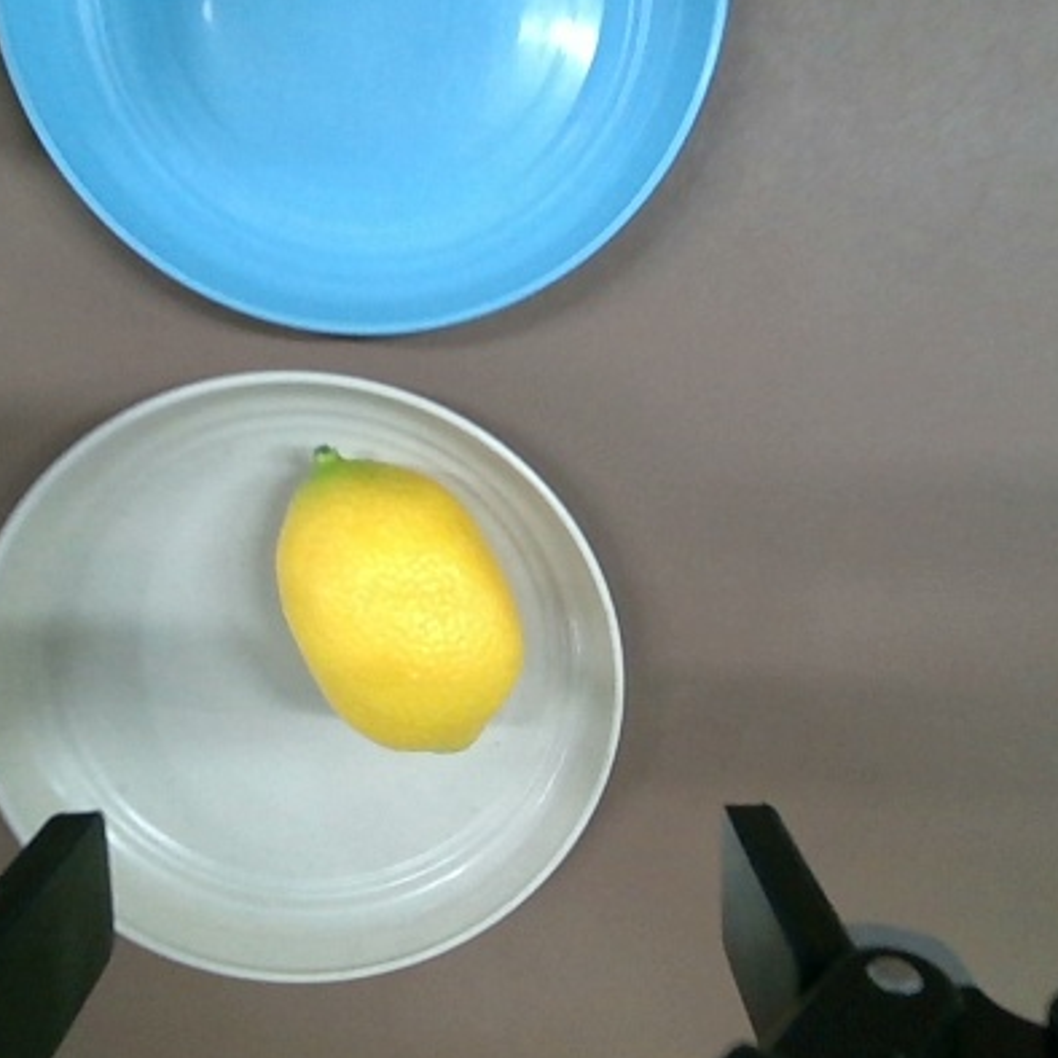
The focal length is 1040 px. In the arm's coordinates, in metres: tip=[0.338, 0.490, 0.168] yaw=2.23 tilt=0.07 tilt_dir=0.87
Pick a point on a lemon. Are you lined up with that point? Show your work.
Lemon: at (398, 605)
Spot straight below the gripper: (435, 597)
Error right in the picture: about -0.010 m
Error up in the picture: about -0.002 m
Picture right, in the arm's axes = (cos(yaw), sin(yaw)) = (cos(2.23), sin(2.23)) = (-0.612, 0.790)
Picture up, in the arm's axes = (-sin(yaw), cos(yaw)) = (-0.790, -0.612)
Move = error right * picture right + error up * picture up = -0.010 * (-0.612, 0.790) + (-0.002) * (-0.790, -0.612) = (0.008, -0.007) m
New position = tip + move = (0.338, 0.490) + (0.008, -0.007) = (0.346, 0.483) m
Distance to move = sqrt(0.008^2 + (-0.007)^2) = 0.011 m
Lined up (within 0.02 m)? 0.011 < 0.02, so yes
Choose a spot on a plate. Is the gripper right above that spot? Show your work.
Plate: at (132, 723)
Spot straight below the gripper: (435, 597)
Error right in the picture: about -0.100 m
Error up in the picture: about -0.059 m
Picture right, in the arm's axes = (cos(yaw), sin(yaw)) = (cos(2.23), sin(2.23)) = (-0.612, 0.790)
Picture up, in the arm's axes = (-sin(yaw), cos(yaw)) = (-0.790, -0.612)
Move = error right * picture right + error up * picture up = -0.100 * (-0.612, 0.790) + (-0.059) * (-0.790, -0.612) = (0.108, -0.043) m
New position = tip + move = (0.338, 0.490) + (0.108, -0.043) = (0.446, 0.447) m
Distance to move = sqrt(0.108^2 + (-0.043)^2) = 0.116 m
Lined up (within 0.02 m)? 0.116 >= 0.02, so no
